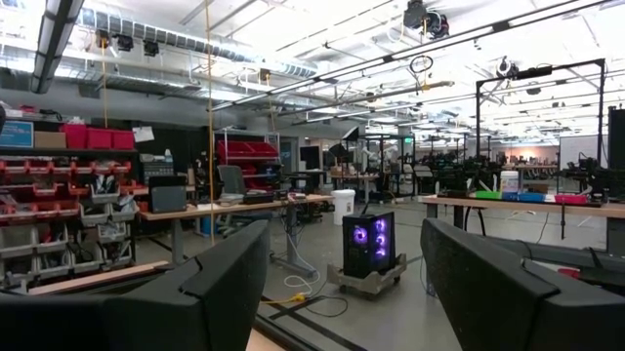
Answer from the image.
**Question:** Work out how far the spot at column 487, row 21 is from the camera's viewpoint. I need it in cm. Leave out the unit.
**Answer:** 323.1

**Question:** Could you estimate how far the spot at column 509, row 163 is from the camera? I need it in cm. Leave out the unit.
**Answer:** 400.3

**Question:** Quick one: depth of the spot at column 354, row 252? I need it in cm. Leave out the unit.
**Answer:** 231.8

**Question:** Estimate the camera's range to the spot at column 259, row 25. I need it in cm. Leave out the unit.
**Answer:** 339.2

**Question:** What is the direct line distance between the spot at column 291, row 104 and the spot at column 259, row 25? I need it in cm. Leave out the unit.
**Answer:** 142.7

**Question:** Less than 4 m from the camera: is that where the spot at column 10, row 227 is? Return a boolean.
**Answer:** true

